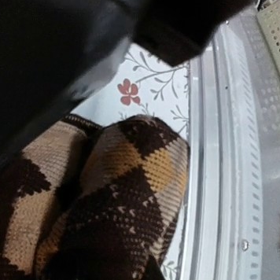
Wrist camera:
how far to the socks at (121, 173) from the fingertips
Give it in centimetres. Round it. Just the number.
4
